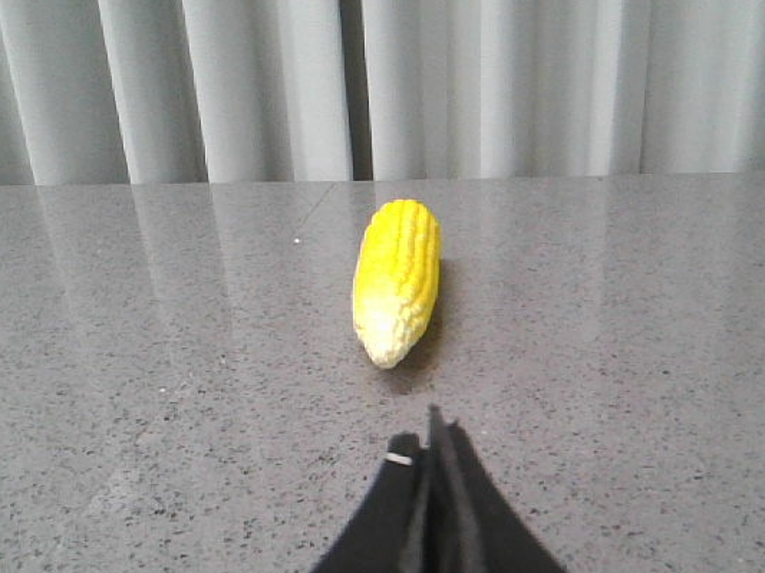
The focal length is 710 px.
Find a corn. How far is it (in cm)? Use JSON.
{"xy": [396, 279], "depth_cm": 35.8}
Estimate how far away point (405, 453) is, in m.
0.104
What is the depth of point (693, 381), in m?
0.335
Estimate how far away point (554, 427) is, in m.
0.301
